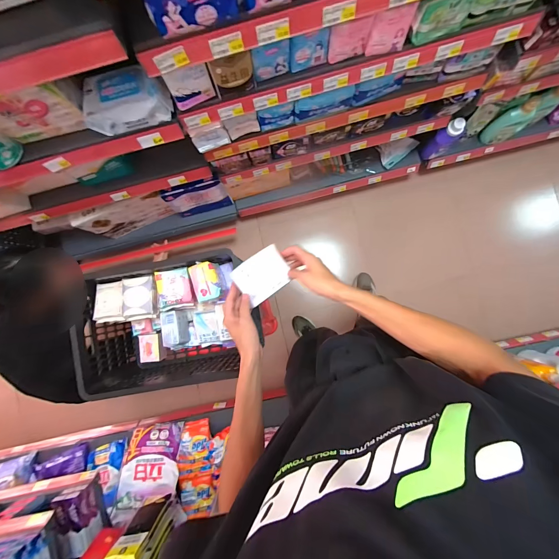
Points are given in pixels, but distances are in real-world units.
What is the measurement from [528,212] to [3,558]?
252.7 centimetres

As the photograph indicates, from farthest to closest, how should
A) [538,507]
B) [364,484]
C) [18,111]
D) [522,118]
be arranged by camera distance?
1. [522,118]
2. [18,111]
3. [364,484]
4. [538,507]

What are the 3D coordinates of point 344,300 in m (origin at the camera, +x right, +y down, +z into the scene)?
(0.113, 0.036, 0.476)

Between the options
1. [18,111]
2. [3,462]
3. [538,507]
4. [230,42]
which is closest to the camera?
[538,507]

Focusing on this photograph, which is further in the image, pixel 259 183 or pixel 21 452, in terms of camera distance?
pixel 21 452

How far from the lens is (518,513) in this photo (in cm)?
16.3

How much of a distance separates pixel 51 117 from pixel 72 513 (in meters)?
1.260

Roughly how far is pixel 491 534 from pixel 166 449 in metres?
1.384

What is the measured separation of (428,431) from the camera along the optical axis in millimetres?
246

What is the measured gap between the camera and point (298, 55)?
1.985 ft

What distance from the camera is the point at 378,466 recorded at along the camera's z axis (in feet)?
0.793

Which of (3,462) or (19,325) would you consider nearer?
(19,325)

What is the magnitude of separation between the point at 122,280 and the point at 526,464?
0.913m

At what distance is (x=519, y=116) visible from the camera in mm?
1087

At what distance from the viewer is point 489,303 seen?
1.759 m

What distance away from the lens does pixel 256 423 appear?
473 millimetres

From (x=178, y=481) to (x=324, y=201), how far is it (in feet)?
4.833

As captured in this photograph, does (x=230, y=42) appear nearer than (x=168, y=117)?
Yes

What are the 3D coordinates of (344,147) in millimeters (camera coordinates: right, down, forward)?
(248, -504, 1044)

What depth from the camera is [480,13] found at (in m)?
0.600

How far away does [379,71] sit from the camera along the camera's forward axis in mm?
662

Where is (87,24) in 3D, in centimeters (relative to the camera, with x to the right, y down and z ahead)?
(-38.6, -51.3, 54.7)

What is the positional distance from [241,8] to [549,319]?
6.869 ft
